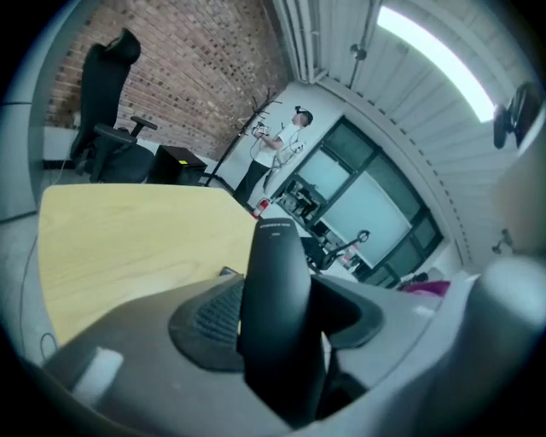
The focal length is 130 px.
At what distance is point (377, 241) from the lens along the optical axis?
2132mm

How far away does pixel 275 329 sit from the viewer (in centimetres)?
6.3

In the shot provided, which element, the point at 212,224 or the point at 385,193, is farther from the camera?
the point at 385,193

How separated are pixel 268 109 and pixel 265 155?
1442 millimetres

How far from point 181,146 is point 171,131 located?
0.286 metres

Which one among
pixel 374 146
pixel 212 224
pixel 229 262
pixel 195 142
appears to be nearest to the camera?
pixel 229 262

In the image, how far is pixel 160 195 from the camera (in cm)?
27.7

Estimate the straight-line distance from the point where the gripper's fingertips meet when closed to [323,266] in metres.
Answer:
1.781

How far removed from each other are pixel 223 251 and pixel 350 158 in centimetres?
266.0

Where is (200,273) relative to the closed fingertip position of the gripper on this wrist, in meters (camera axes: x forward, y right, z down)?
(0.099, -0.148, 0.060)

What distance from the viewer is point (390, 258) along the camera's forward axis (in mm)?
2052

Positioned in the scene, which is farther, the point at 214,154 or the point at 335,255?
the point at 214,154

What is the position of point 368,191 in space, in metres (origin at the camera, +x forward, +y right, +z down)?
(2.089, 1.763, -0.407)

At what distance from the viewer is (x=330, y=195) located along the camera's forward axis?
233.0cm

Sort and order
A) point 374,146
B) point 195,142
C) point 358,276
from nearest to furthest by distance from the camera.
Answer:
point 195,142, point 374,146, point 358,276

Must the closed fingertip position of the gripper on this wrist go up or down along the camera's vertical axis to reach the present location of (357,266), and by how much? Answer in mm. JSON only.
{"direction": "down", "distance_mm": 1038}

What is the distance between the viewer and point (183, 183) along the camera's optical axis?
1.131 m

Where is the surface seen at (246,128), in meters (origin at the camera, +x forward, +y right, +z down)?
(1.575, -0.398, -1.177)

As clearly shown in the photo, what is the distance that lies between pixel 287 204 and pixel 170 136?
221.2cm

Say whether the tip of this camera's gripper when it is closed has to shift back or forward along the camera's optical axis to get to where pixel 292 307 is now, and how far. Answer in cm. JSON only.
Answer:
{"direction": "back", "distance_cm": 3.9}

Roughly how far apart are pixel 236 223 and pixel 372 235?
2.687m

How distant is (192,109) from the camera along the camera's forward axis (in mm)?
1148

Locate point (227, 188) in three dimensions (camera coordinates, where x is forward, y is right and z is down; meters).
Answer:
(2.540, -0.979, -0.519)

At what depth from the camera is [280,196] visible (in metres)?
2.553

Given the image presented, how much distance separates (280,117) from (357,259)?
3.125 m

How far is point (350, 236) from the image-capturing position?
2.278m

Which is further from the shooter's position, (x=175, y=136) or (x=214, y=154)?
(x=214, y=154)
